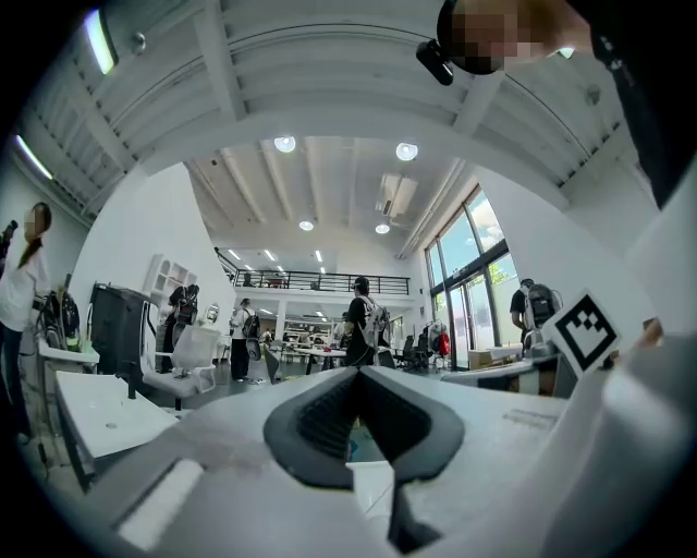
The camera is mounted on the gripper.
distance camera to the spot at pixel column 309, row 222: 210.9 inches
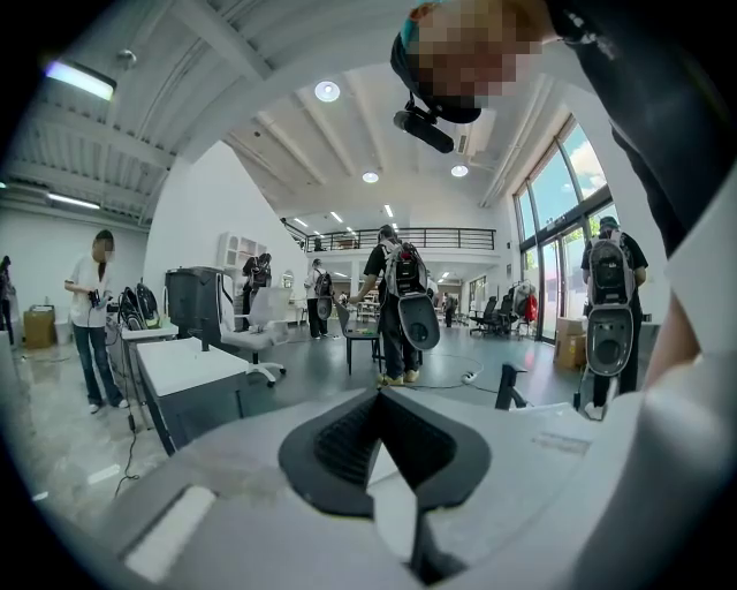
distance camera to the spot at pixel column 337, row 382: 60.1 inches
